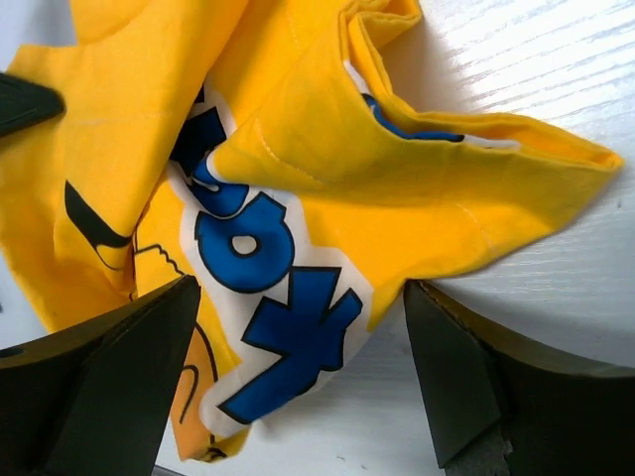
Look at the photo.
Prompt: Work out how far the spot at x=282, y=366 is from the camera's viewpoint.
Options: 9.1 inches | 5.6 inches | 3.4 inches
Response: 5.6 inches

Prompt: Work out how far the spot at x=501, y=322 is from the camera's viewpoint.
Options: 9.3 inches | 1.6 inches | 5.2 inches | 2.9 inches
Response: 5.2 inches

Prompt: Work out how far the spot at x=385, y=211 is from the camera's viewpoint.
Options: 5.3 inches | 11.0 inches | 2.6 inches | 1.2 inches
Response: 5.3 inches

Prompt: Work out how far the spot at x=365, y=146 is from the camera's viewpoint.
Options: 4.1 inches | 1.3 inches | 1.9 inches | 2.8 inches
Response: 4.1 inches

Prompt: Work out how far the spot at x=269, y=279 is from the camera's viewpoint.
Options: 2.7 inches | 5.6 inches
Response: 5.6 inches

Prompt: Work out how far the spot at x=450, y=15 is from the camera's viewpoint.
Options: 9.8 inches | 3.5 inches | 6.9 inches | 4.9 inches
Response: 4.9 inches

